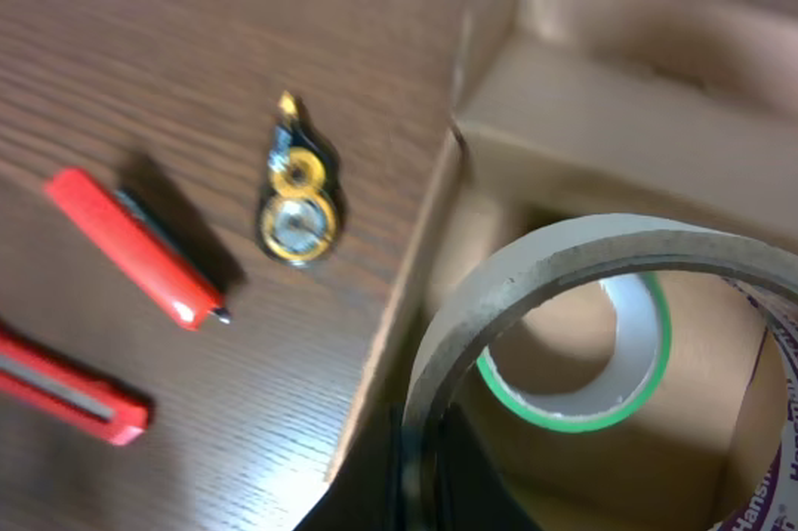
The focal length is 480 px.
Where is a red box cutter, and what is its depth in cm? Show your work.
Pixel: (163, 274)
Edges: (58, 173), (206, 315)
Size in pixels = √((206 - 58)² + (315 - 173)²) = 205 px
Physical size ≈ 10.4 cm
Depth = focal length × physical size / size in pixels = 480 × 10.4 / 205 = 24.4 cm
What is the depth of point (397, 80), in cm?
28.2
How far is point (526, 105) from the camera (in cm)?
19.2
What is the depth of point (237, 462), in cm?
26.2
